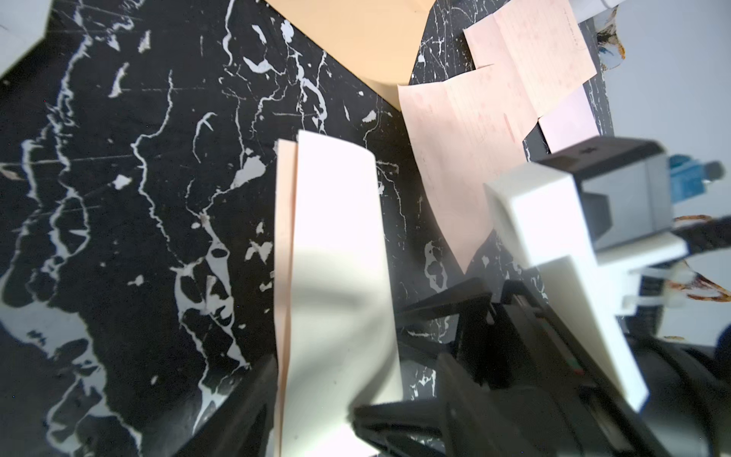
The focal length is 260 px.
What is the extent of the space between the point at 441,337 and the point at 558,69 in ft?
1.212

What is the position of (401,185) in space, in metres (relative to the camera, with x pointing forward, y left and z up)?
(0.203, -0.034, 0.028)

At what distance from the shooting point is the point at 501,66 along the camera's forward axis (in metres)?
0.309

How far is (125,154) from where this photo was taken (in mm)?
117

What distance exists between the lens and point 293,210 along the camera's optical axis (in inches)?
4.82

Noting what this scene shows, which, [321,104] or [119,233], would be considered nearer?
[119,233]

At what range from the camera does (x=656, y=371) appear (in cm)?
10.9

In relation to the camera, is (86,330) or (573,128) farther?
(573,128)

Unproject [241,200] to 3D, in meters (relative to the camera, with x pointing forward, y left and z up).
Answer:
(0.141, 0.064, 0.012)

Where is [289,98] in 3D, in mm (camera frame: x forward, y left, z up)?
(163, 44, 74)

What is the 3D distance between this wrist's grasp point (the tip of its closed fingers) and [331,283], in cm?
3.8

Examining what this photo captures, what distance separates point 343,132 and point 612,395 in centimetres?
18.5

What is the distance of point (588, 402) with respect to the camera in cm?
10.3

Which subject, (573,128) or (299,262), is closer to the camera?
(299,262)

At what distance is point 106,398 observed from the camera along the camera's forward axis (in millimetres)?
104

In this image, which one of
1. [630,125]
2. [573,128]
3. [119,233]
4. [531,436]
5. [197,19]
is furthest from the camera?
[630,125]

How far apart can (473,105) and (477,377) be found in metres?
0.235

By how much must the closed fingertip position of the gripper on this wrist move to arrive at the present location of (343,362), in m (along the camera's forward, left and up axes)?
(0.025, 0.007, -0.011)

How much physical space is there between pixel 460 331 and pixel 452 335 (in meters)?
0.064

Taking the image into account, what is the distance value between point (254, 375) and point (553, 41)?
0.467 m

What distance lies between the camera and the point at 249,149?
0.146 meters

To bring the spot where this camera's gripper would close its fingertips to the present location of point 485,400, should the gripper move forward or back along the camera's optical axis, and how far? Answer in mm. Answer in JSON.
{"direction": "back", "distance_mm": 26}

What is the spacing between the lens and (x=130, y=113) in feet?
0.394

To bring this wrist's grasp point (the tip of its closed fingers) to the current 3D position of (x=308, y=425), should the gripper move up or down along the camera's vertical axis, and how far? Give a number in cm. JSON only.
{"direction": "down", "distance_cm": 3.1}

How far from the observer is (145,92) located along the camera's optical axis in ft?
0.407

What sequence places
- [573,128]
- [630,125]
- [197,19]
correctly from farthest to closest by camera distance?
[630,125]
[573,128]
[197,19]

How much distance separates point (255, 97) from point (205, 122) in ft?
0.106
